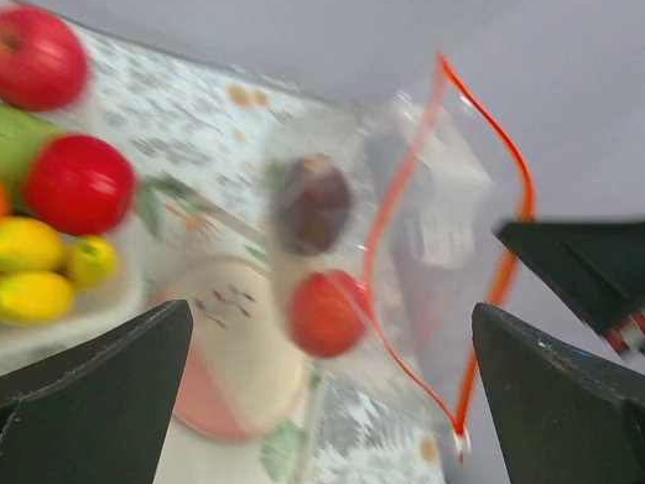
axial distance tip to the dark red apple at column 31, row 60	25.4 centimeters.
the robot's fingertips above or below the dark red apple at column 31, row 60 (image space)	Below.
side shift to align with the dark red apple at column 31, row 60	Left: 22.3 centimeters.
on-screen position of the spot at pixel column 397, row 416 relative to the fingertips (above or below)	Below.
